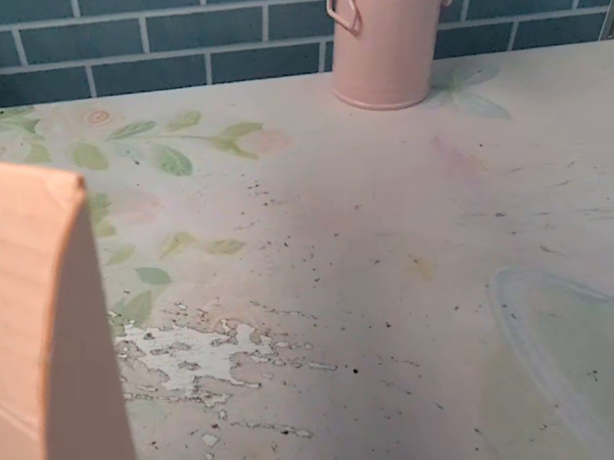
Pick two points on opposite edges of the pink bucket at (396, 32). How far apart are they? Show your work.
Real size ≈ 8.6 cm
Edge pixels: (335, 31), (436, 33)
Size in pixels = √((436 - 335)² + (33 - 31)²) = 101 px
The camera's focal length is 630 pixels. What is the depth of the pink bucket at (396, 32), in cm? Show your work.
Distance from the camera = focal length · real size / size in pixels = 630 · 8.6 / 101 = 53.6 cm
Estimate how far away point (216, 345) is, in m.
0.376
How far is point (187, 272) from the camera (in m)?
0.424
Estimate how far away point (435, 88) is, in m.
0.597
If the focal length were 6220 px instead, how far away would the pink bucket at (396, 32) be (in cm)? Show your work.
Distance from the camera = focal length · real size / size in pixels = 6220 · 8.6 / 101 = 529.6 cm
